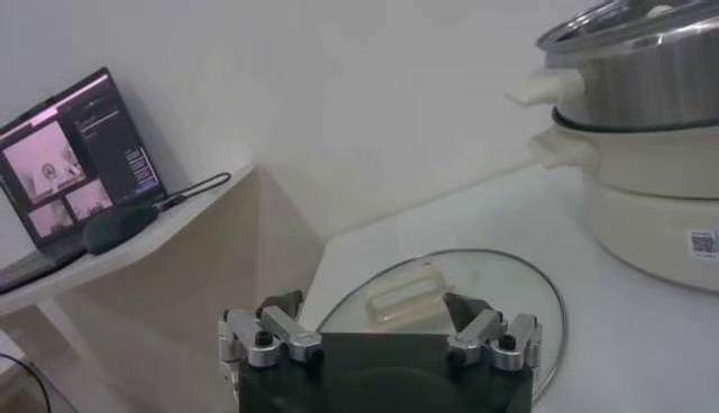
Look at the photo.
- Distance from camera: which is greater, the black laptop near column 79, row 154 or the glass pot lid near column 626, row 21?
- the black laptop
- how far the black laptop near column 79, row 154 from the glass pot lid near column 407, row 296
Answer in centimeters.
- ~68.9 cm
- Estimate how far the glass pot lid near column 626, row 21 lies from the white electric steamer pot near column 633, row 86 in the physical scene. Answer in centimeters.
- ~16.7 cm
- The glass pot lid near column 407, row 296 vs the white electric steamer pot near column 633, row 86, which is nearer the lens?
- the white electric steamer pot
